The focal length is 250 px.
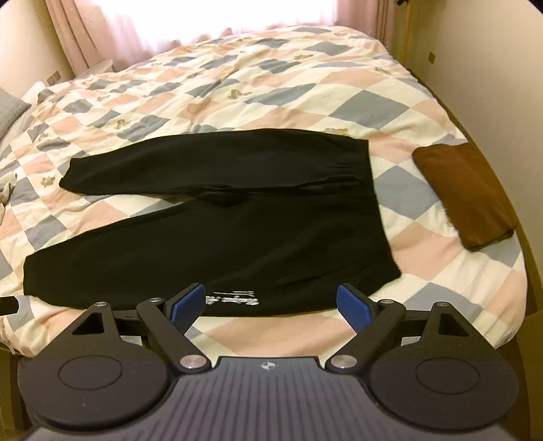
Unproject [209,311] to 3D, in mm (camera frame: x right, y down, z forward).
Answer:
(-91, 123, 359)

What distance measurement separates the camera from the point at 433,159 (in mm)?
468

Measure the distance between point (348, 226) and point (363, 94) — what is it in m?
0.41

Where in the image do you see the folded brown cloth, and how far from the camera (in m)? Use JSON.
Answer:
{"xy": [464, 193], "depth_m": 0.404}

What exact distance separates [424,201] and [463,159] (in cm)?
17.7

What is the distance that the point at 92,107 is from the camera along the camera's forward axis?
82.8 centimetres

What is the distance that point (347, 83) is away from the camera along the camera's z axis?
602 mm

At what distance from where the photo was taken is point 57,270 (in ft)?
1.43

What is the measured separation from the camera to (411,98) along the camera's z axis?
1.856 ft

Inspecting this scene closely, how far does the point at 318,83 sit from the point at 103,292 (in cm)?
74.4

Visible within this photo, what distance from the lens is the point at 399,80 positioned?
0.60m

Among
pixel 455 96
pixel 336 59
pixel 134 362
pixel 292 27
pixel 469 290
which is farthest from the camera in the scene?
pixel 455 96

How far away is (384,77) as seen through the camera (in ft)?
1.97

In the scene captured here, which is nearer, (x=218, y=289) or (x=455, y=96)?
(x=218, y=289)

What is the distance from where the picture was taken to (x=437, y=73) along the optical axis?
1346 mm

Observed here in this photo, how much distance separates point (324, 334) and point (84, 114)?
1.20m

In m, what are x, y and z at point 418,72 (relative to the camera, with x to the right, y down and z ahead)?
(1.261, -1.340, 1.593)

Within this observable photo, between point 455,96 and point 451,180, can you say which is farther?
point 455,96

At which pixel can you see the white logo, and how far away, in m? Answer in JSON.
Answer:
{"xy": [233, 299], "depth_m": 0.367}
